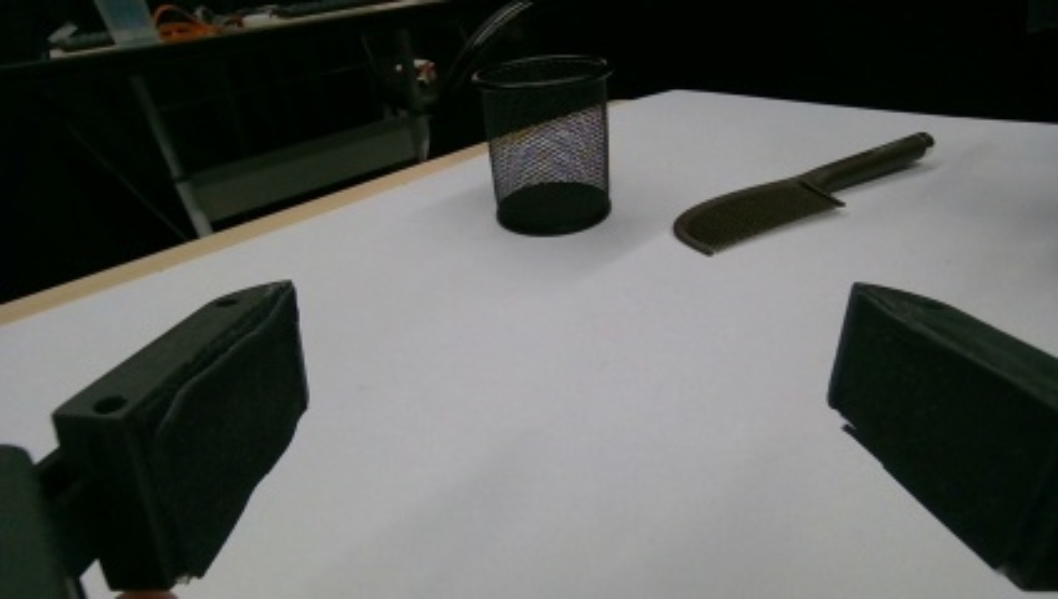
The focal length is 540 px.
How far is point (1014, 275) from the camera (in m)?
0.276
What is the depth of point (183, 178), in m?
1.441
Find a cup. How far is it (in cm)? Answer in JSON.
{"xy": [542, 91], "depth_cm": 31.6}
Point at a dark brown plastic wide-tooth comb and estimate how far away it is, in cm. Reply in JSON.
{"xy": [732, 218], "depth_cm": 35.0}
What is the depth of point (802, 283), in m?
0.290
